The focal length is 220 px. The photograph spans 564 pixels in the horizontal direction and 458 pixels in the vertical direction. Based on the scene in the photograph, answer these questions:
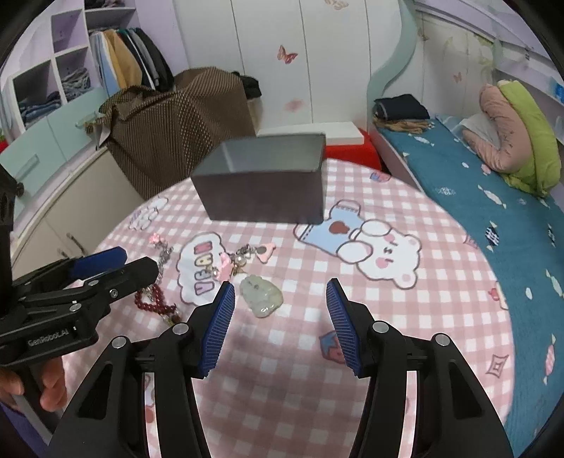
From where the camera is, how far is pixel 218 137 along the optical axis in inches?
29.61

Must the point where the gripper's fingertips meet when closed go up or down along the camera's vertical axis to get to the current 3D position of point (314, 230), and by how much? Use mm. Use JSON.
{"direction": "up", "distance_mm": 41}

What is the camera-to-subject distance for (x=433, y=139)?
0.935 m

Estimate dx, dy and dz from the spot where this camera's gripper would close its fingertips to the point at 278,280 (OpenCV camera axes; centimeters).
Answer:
(0.0, 0.6, 6.7)

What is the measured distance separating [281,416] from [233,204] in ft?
0.701

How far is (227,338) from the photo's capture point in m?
0.164

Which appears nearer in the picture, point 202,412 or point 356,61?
point 202,412

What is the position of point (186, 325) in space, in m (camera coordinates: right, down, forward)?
(-0.036, 0.036, 0.076)

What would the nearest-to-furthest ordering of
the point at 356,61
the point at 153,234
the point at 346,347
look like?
1. the point at 346,347
2. the point at 153,234
3. the point at 356,61

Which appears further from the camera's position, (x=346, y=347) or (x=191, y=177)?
(x=191, y=177)

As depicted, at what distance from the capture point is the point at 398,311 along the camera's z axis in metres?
0.153

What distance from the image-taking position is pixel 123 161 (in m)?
0.766

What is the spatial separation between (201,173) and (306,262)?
0.147m

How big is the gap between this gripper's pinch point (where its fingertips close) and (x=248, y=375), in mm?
75

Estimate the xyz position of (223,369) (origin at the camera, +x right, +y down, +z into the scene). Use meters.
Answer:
(-0.042, 0.107, 0.145)

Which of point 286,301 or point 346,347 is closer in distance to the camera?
point 346,347

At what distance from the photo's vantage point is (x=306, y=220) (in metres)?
0.234

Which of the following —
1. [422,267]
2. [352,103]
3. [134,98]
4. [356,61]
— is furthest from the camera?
[352,103]

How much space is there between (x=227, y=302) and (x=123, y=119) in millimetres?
940

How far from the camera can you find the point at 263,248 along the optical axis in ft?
0.719

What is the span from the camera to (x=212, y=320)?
0.277ft

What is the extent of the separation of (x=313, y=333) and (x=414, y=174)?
35.44 inches

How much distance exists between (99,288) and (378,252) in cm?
22.6

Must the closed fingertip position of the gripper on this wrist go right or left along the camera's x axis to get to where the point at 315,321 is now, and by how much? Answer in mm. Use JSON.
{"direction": "right", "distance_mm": 30}

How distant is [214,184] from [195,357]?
0.191m

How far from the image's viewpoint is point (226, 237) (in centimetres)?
24.6

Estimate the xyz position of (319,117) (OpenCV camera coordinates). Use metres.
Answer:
(0.292, -0.801, 1.314)
